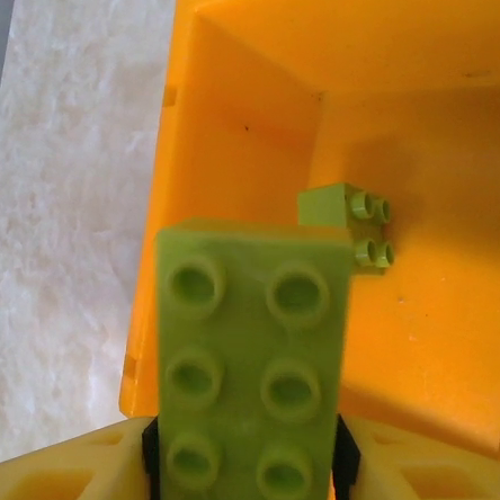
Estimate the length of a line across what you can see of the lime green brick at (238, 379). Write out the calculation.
True size ≈ 3.0 cm
Edge pixels: (159, 379), (339, 379)
Size in the image = 339 - 159 = 180 px
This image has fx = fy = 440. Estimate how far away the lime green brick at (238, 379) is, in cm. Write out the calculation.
Depth = focal length · true size / size in the image = 440 · 3.0 / 180 = 7.3 cm
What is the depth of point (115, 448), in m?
0.075
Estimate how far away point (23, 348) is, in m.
0.368
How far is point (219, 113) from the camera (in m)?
0.148
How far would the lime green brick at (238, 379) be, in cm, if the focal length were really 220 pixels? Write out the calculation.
Depth = focal length · true size / size in the image = 220 · 3.0 / 180 = 3.7 cm
